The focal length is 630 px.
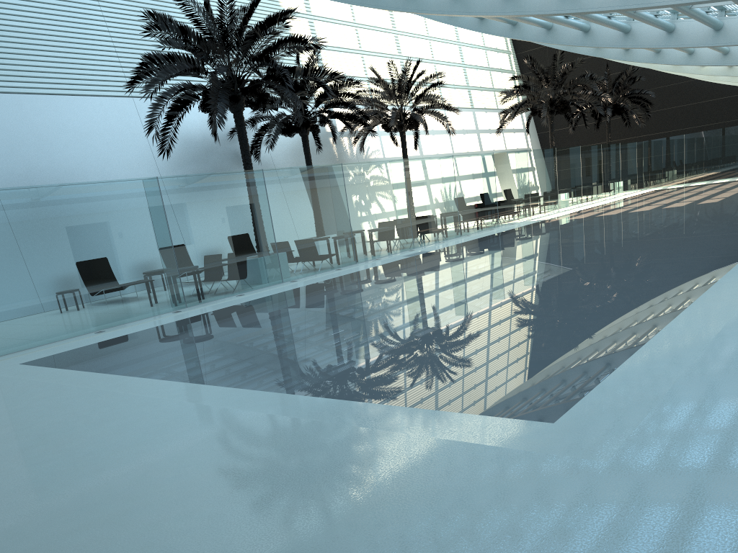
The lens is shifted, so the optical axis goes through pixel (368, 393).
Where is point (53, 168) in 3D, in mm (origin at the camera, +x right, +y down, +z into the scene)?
(-8745, -6231, 17426)

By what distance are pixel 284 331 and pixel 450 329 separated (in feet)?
8.81

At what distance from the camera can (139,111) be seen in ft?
64.4

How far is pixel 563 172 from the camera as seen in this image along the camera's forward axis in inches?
1090

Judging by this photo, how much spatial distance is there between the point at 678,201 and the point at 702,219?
8689mm

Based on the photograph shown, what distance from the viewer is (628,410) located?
14.2 feet

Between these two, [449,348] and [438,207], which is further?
[438,207]

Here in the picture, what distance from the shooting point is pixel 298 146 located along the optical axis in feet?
80.7

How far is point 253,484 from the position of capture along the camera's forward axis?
3974mm

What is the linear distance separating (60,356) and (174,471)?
264 inches

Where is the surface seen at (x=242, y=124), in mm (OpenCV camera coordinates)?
(-3077, -6535, 15285)

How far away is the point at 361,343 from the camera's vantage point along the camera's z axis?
7733 millimetres

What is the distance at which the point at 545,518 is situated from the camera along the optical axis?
3.08 meters

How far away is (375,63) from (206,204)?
19.5 m

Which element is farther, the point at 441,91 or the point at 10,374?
the point at 441,91

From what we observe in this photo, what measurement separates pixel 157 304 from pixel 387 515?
10592mm

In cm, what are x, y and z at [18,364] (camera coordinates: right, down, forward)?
(-542, -44, 972)

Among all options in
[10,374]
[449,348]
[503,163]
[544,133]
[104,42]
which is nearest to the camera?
[449,348]

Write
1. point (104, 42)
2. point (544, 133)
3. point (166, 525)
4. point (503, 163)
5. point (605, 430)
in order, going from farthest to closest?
1. point (544, 133)
2. point (503, 163)
3. point (104, 42)
4. point (605, 430)
5. point (166, 525)

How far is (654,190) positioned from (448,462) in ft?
119

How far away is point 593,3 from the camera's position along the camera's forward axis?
30.6 ft

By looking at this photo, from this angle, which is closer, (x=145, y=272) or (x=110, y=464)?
(x=110, y=464)

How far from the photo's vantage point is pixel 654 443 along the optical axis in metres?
3.73
